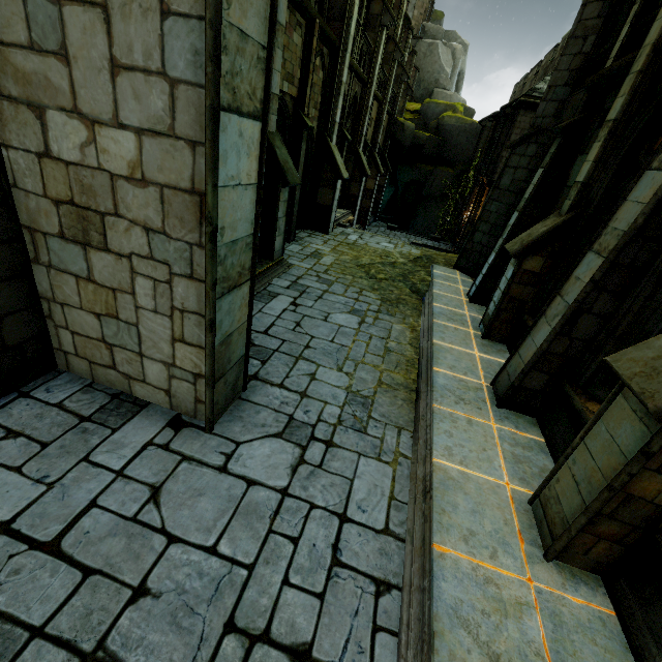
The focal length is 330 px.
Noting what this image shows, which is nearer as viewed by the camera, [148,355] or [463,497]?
[463,497]

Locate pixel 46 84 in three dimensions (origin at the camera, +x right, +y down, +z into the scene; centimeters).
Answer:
(-260, -225, 302)

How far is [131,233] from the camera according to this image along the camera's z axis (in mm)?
3469

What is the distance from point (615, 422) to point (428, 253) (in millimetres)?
12826

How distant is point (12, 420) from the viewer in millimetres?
3955

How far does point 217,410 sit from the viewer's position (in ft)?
14.5

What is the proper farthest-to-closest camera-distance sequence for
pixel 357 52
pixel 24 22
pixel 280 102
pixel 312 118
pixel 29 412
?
1. pixel 357 52
2. pixel 312 118
3. pixel 280 102
4. pixel 29 412
5. pixel 24 22

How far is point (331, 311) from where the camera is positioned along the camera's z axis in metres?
8.12

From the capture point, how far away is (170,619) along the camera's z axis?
2672 mm

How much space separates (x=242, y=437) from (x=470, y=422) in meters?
3.35

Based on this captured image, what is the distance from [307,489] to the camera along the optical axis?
3.89 meters

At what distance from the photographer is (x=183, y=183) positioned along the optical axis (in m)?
3.08

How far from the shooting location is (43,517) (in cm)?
313

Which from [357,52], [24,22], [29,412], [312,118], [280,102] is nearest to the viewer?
[24,22]

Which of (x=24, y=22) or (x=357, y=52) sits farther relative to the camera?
(x=357, y=52)

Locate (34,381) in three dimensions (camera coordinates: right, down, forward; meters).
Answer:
(-4.06, 0.69, 4.53)

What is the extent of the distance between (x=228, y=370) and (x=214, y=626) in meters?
2.54

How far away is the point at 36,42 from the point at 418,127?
3760 cm

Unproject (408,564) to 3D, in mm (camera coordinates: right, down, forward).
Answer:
(781, 2363, 3354)

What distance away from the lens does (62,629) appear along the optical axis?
2.50 metres

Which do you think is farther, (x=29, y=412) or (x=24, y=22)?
(x=29, y=412)

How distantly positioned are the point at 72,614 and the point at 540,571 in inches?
163

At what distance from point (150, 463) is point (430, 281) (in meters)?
9.69
